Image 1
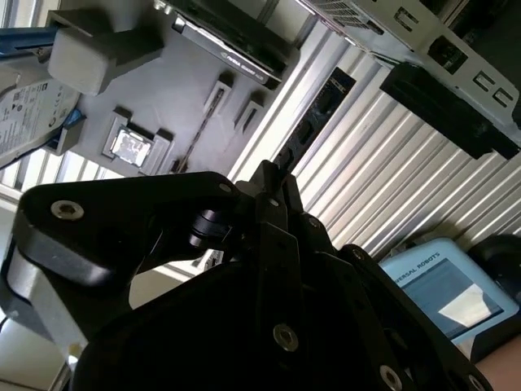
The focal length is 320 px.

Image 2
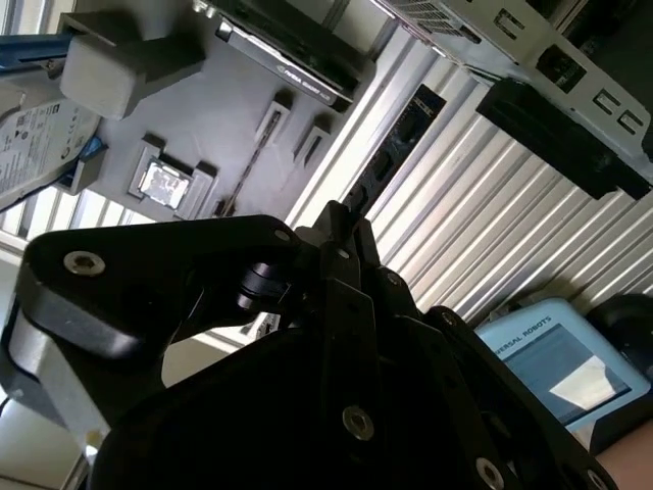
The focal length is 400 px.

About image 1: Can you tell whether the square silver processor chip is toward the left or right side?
left
